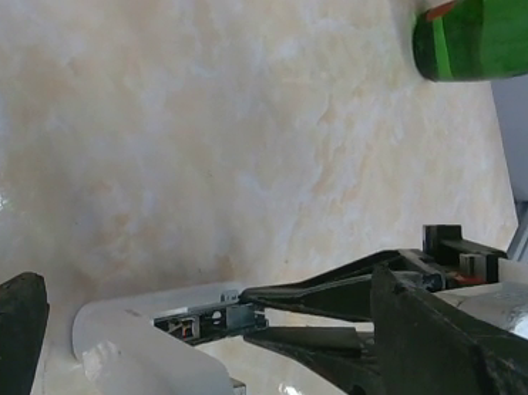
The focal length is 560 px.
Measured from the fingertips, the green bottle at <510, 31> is 0.371 m away.
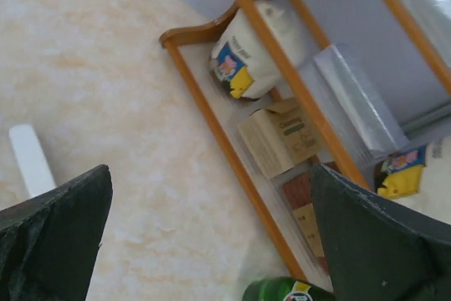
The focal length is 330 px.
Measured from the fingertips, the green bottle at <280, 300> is 0.296 m away.
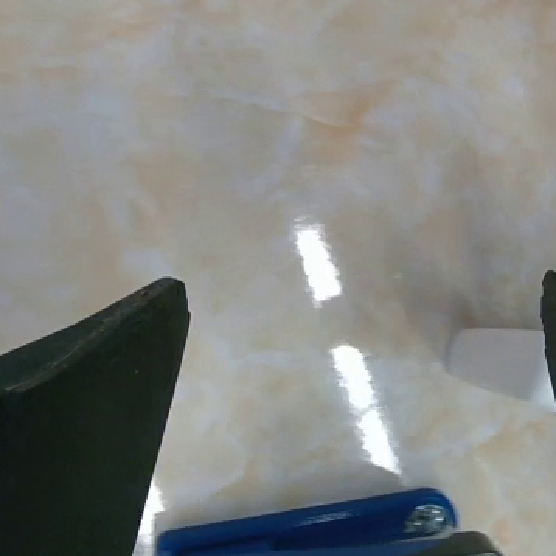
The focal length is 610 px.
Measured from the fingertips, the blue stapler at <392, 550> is 0.168 m away.
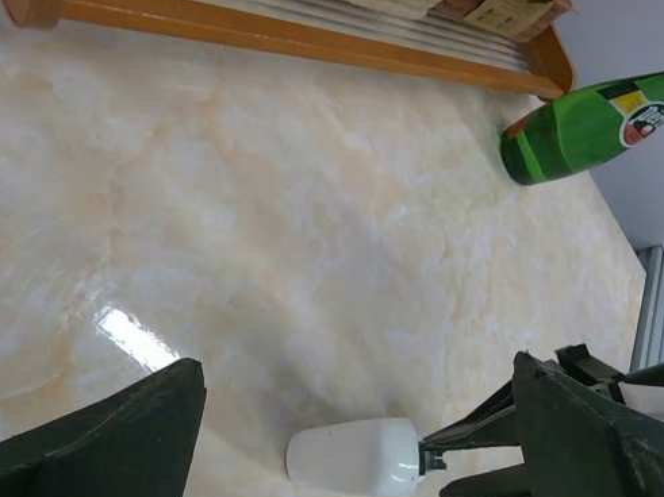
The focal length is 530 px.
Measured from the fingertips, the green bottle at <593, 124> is 0.382 m away.
